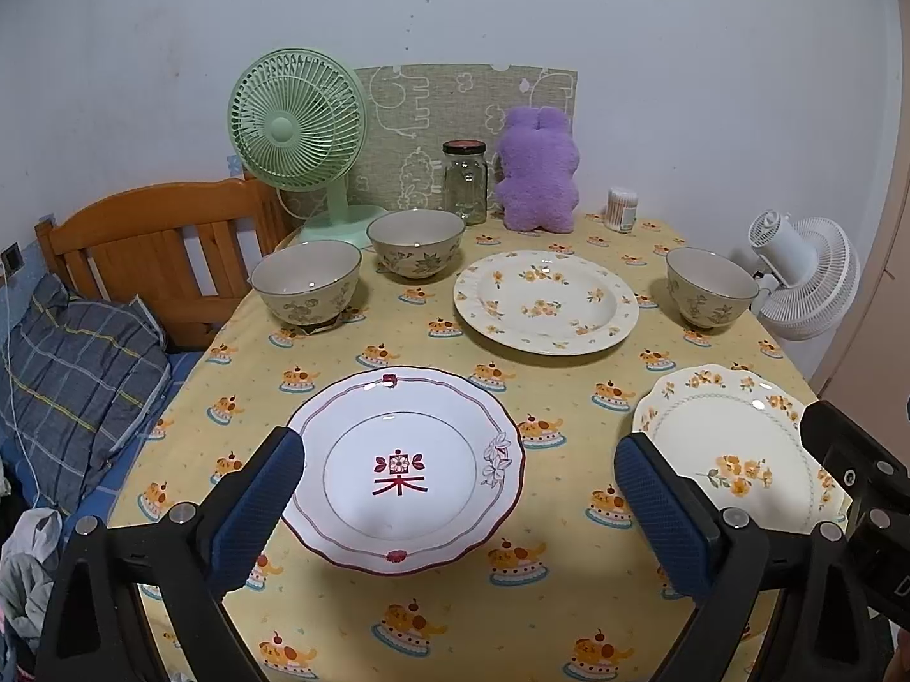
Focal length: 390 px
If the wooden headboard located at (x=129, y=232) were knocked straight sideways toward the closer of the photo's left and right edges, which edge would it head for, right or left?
left
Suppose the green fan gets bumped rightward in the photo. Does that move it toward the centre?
yes
